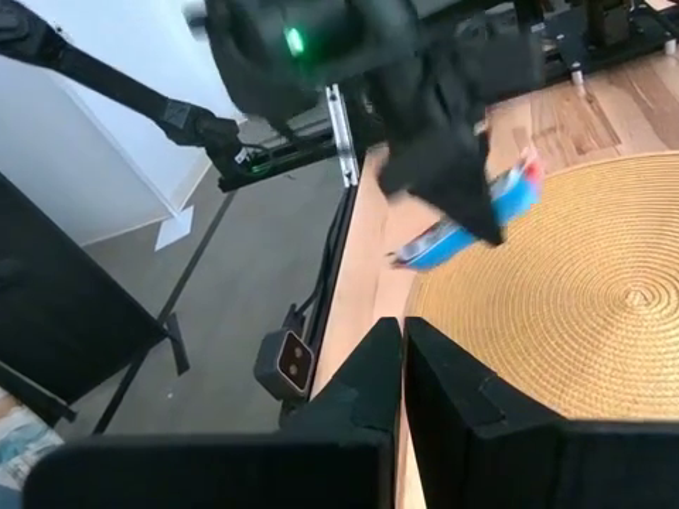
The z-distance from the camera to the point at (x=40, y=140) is nine feet.
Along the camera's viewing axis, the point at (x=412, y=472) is one foot out.
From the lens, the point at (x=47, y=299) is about six feet away.
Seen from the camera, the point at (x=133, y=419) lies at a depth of six feet.
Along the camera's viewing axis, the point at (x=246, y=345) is six feet out.
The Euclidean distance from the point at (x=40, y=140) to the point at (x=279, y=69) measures ten feet.
